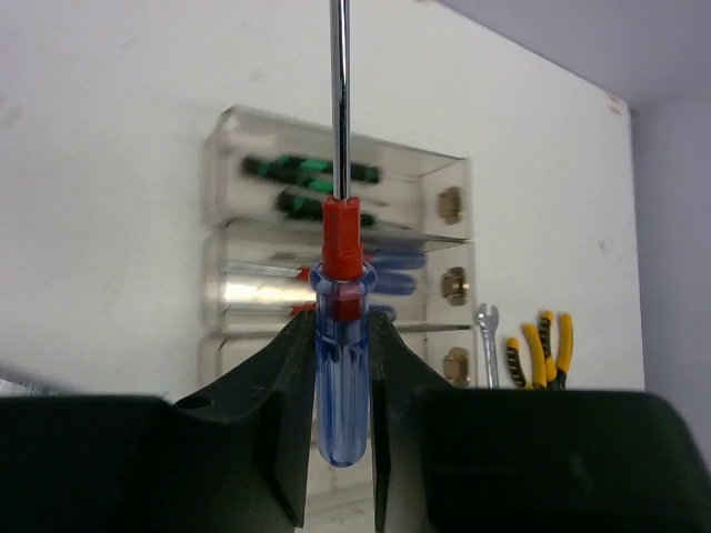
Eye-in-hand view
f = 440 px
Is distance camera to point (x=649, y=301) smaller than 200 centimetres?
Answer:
Yep.
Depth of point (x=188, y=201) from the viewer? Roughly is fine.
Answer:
35 centimetres.
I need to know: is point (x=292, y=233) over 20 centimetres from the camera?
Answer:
Yep.
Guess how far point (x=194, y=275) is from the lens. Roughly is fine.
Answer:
34 centimetres.
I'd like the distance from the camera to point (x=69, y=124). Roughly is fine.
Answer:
32 centimetres.
